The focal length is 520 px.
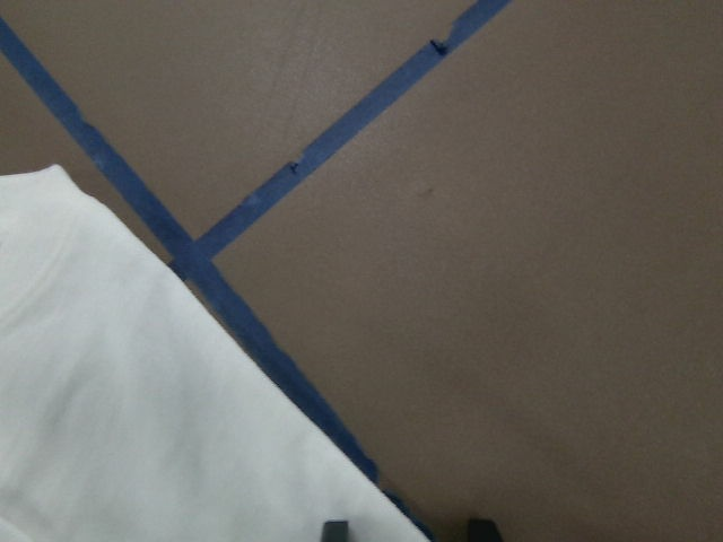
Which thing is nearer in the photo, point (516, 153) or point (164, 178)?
point (516, 153)

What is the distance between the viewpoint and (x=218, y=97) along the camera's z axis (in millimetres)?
211

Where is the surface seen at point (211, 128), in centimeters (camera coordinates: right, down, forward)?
(-6.0, -5.6, 20.7)

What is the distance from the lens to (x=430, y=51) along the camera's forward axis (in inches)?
7.93

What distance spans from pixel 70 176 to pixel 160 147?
3.9 centimetres

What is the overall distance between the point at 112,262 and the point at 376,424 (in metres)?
0.11

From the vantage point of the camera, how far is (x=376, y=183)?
0.612 ft

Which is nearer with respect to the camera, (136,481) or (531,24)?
(136,481)

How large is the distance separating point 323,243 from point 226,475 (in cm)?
8.2

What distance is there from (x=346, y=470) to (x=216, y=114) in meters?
0.14

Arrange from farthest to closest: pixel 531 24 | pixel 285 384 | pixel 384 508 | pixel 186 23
pixel 186 23 → pixel 531 24 → pixel 285 384 → pixel 384 508

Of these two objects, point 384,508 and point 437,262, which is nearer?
point 384,508

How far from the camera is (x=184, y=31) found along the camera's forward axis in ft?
0.74

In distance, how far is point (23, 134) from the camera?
0.724 feet

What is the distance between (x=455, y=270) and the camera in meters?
0.17

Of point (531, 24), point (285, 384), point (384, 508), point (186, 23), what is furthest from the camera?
point (186, 23)

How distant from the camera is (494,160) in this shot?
181mm

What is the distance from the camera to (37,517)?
0.17 meters

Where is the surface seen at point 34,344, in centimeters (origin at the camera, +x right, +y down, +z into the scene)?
(-11.8, 2.7, 18.8)

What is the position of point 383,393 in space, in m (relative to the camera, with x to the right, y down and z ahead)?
(0.006, 0.039, 0.164)

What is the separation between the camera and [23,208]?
0.675 feet

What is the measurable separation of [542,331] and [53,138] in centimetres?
20.7

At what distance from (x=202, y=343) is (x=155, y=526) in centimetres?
5.8
